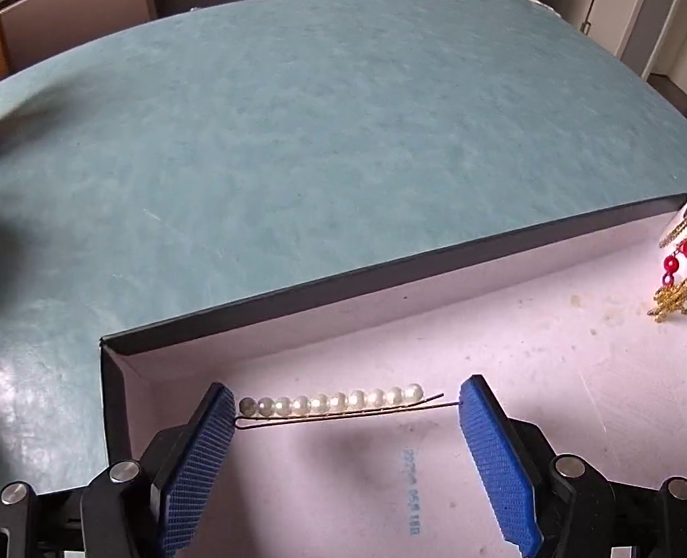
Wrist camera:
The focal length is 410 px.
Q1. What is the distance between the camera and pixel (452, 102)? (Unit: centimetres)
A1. approx. 26.4 cm

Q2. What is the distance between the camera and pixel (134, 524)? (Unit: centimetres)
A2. approx. 6.1 cm

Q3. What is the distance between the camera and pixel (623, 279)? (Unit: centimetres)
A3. approx. 18.3 cm

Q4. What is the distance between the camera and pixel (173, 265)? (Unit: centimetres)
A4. approx. 18.2 cm

